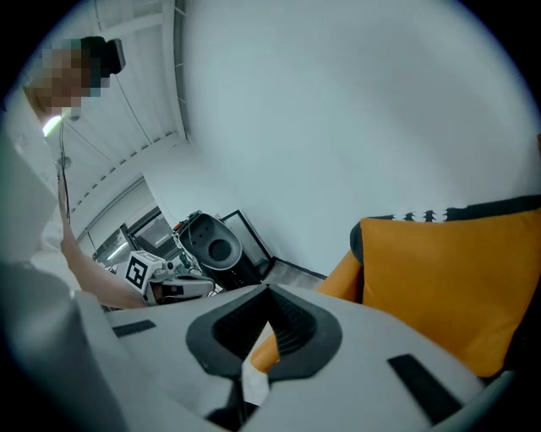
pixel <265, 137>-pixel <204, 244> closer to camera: Pixel <265, 137>.
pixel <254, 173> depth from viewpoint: 94.6 cm.
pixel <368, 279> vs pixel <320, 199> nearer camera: Pixel <368, 279>.
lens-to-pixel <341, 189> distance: 48.9 cm.
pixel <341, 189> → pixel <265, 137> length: 49.4 cm.
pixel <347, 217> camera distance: 53.9 cm.
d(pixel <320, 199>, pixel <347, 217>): 15.7 cm.
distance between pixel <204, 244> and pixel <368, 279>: 93.2 cm.
